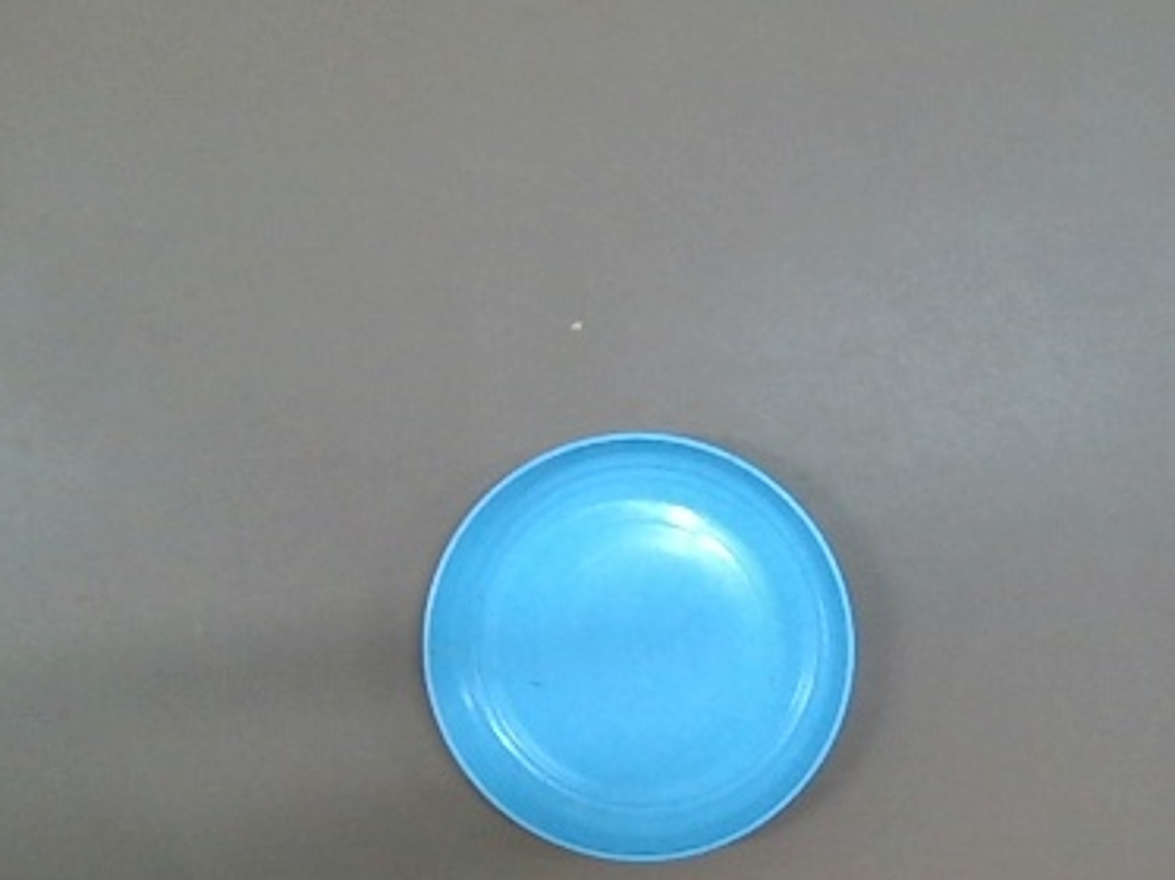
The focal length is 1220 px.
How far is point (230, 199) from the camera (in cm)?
56.1
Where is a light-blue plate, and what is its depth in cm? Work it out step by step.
Location: (639, 611)
Edges: (425, 647), (852, 647)
Size in pixels = 852 - 425 = 427 px
True size ≈ 19.6 cm
Distance = focal length × true size / size in pixels = 1220 × 19.6 / 427 = 56.0 cm
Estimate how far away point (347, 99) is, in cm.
55.6
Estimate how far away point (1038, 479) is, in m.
0.569
